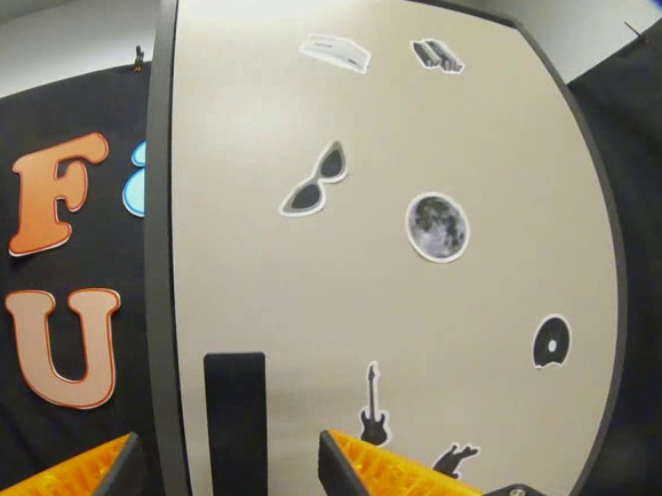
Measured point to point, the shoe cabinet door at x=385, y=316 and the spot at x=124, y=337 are 24.0 in apart.
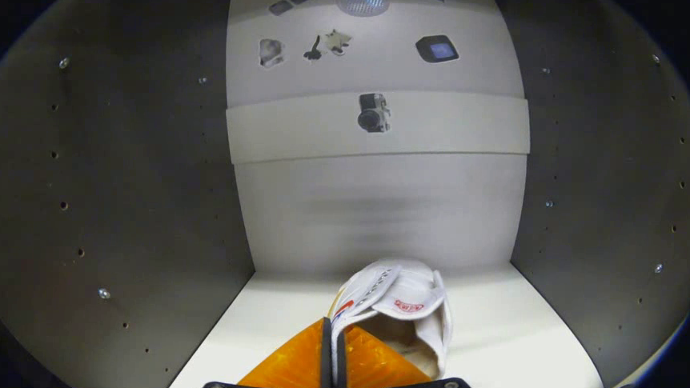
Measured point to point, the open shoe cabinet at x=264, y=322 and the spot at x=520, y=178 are 13.4 in apart.
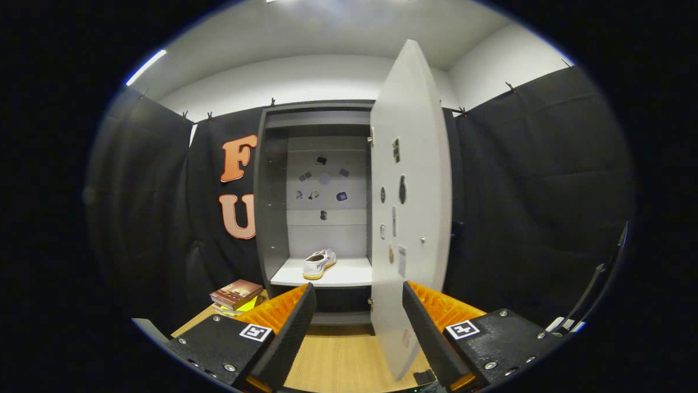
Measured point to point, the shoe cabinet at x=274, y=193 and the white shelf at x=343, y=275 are 16.0 in apart.
